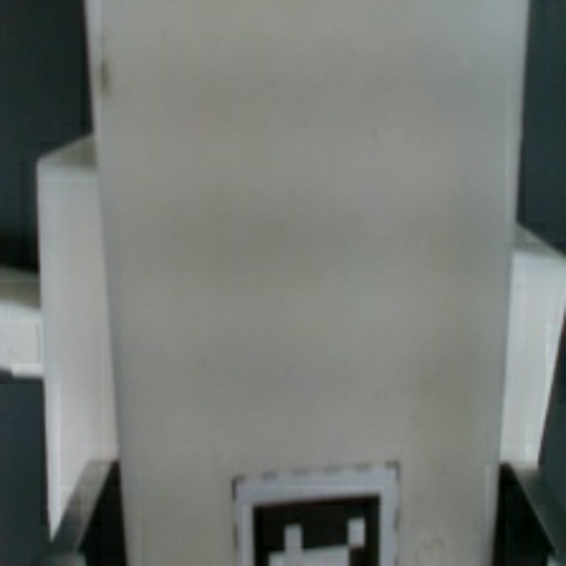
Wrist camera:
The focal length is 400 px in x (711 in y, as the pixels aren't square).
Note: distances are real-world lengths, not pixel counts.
| Euclidean the spot at [39, 521]–the spot at [11, 524] | 0.019 m |
| the spot at [21, 423] distance from lens | 0.240 m |
| sensor-to-spot at [8, 405] distance | 0.238 m |
| the spot at [41, 26] depth (from camera) | 0.214 m |
| less depth (the spot at [529, 51] vs the spot at [39, 521]) | the spot at [529, 51] |
